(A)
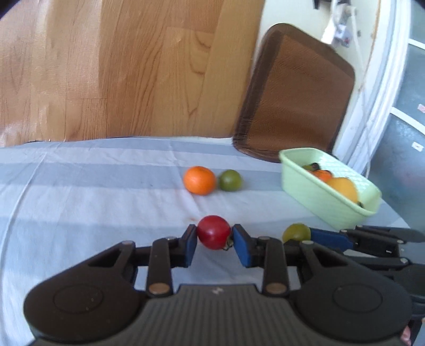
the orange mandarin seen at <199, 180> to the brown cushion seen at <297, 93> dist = 13.8 inches.
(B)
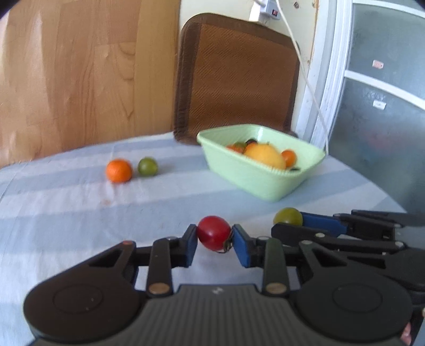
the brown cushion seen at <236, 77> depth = 17.2 inches.
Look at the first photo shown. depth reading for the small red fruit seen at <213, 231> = 5.5 inches.
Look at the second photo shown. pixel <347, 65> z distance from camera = 16.8 inches.
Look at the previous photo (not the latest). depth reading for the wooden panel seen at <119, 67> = 10.8 inches.
